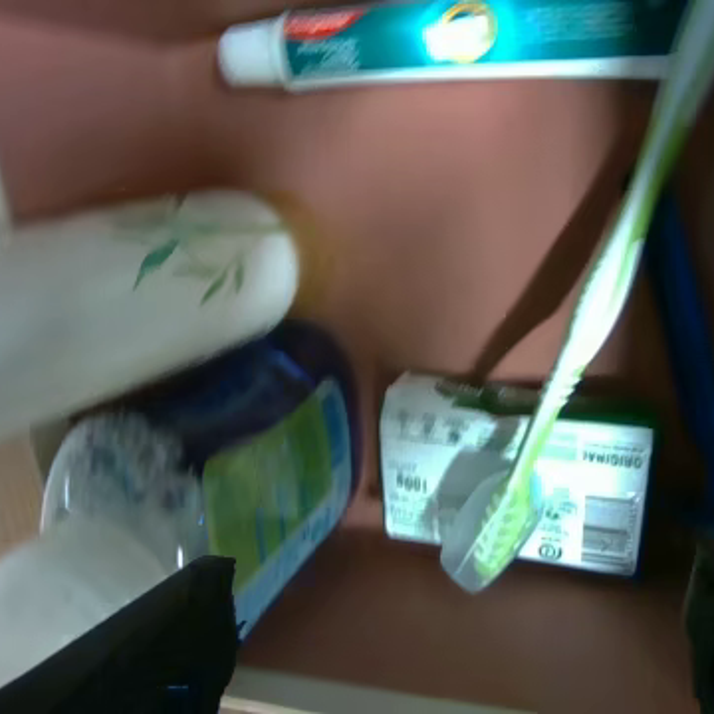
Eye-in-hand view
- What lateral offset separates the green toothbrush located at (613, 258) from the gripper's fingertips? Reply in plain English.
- Just about 4.6cm to the right.
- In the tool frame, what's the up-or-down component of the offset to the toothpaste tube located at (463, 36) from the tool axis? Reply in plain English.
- Should be 7.4cm up.
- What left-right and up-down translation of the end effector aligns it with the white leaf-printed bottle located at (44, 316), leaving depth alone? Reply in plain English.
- Move the gripper 7.4cm to the left and 2.7cm up.
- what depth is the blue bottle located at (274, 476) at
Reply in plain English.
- 18.6cm, roughly.
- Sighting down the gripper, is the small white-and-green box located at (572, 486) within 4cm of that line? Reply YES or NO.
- NO
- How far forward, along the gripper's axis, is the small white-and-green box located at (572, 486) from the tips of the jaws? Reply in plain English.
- The small white-and-green box located at (572, 486): 8.9cm.
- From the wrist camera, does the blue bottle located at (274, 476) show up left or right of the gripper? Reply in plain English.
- I'm going with left.
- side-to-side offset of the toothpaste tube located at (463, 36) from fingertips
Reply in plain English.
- Close to 0.5cm to the right.
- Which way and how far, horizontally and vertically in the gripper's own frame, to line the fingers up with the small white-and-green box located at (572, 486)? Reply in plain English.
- To center the small white-and-green box located at (572, 486) on the tool axis, the gripper moves 3.9cm to the right and 5.0cm down.
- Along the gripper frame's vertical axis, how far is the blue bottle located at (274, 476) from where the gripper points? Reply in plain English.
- The gripper's vertical error to the blue bottle located at (274, 476), expressed in its own frame, is 4.0cm down.
